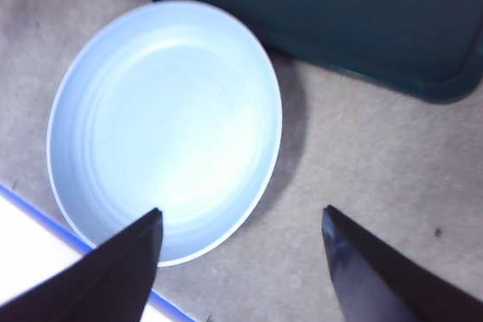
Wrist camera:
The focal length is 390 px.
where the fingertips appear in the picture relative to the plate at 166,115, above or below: below
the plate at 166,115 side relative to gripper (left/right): left
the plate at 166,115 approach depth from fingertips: 19.5 cm
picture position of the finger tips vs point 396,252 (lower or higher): higher
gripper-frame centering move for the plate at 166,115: 6.2 cm left, then 3.6 cm down
